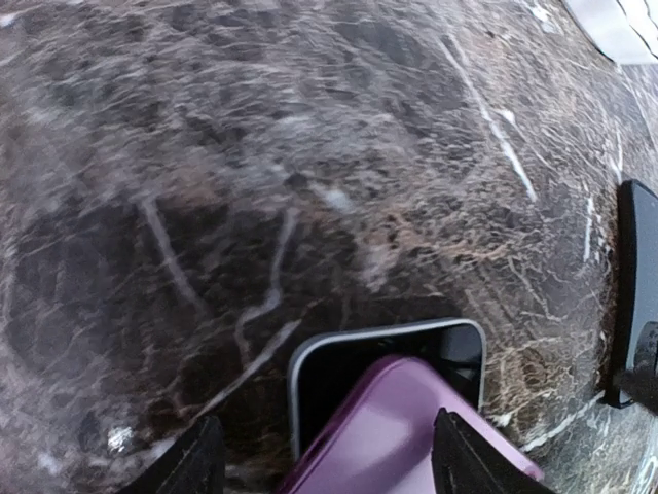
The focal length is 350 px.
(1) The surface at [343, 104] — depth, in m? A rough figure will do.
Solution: Maybe 0.12m.
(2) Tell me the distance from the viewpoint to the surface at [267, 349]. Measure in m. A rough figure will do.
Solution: Estimated at 0.10m.
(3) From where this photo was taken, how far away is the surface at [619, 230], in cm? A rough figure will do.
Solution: That's 17cm.
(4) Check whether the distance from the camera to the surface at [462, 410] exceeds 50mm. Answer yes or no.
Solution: Yes.
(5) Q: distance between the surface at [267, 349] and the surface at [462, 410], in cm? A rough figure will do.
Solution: It's about 7cm.
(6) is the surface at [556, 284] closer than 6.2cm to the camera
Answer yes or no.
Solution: No.
